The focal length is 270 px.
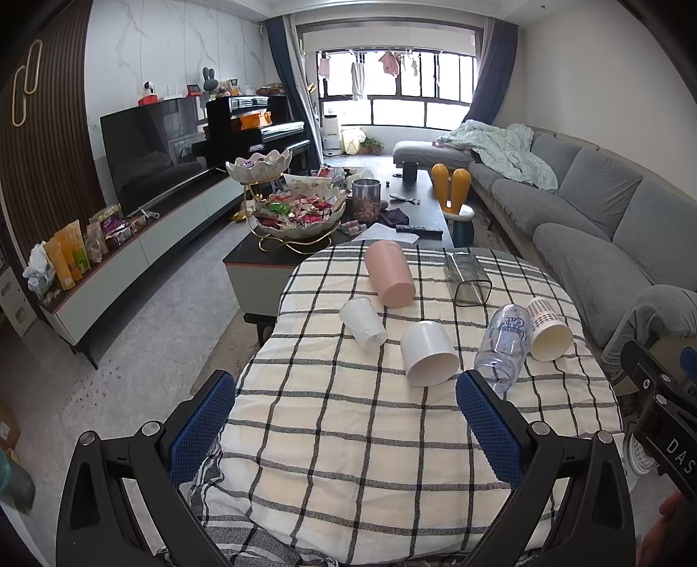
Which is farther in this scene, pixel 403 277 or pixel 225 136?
pixel 225 136

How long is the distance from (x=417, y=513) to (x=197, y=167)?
2597 mm

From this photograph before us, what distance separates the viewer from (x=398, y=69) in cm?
273.1

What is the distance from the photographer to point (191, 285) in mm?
1375

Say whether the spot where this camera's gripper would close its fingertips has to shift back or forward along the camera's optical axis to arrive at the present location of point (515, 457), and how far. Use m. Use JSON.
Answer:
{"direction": "back", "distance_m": 0.075}

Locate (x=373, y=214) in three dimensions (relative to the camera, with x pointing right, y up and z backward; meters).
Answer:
(0.098, 0.284, -0.893)

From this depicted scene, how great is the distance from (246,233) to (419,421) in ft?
6.145

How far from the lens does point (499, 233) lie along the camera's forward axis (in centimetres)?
170.7

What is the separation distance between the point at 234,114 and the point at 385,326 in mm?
2481

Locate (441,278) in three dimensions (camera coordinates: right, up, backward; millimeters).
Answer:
(187, 35, -496)

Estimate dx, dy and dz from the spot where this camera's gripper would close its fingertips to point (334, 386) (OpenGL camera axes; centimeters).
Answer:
(-1.4, -8.0, -20.0)

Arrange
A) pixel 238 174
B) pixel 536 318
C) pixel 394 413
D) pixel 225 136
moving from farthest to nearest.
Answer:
pixel 225 136, pixel 238 174, pixel 536 318, pixel 394 413

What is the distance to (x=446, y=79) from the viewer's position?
317.1 centimetres

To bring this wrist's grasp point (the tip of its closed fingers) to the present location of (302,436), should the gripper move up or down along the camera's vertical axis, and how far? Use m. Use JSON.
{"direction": "down", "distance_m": 0.127}

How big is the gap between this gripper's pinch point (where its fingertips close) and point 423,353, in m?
0.187

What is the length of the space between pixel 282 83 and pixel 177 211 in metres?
2.472

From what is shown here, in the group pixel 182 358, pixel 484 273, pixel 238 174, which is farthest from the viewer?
pixel 182 358

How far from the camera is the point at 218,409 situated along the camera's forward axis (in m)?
0.086

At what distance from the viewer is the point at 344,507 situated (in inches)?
8.23

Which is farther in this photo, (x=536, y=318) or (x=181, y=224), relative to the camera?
(x=181, y=224)

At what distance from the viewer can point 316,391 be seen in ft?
1.065

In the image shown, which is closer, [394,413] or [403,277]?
[394,413]

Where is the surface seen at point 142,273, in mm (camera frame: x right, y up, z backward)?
(-1148, 131, -1193)

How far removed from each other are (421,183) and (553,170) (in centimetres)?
130.8

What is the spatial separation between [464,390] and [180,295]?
1.562m

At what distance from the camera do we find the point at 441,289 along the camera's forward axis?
472 mm

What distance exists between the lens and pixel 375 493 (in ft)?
0.724
